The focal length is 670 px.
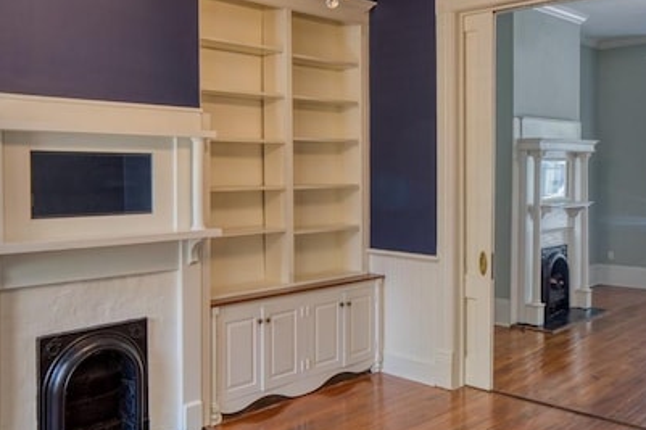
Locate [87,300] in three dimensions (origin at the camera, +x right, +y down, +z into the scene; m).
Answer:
(-1.18, 0.43, 3.41)

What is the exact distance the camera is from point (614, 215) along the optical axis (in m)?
8.60

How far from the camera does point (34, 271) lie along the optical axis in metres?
3.20

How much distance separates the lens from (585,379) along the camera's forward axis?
4.87 meters

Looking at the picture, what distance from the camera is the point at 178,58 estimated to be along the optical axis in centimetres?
376

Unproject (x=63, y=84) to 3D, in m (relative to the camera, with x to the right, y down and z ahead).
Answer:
(-1.26, -0.64, 3.28)

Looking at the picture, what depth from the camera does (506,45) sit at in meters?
6.35

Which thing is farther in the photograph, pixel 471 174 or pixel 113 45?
pixel 471 174

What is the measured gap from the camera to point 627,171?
849 cm

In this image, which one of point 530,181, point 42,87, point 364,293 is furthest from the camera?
point 530,181

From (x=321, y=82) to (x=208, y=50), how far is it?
1.00 meters

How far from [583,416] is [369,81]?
2.73m

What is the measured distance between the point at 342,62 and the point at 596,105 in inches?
201

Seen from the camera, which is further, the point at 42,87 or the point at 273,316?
the point at 273,316

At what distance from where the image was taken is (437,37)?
182 inches

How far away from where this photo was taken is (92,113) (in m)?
3.38

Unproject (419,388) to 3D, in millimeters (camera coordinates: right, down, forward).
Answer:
(670, 1203, 4670)

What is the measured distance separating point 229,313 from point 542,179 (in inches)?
151

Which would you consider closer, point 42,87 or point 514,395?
point 42,87

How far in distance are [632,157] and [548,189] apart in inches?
90.4

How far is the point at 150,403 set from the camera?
368 centimetres

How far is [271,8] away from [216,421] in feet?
8.96

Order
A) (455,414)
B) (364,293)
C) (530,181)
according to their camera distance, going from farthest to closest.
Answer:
(530,181)
(364,293)
(455,414)
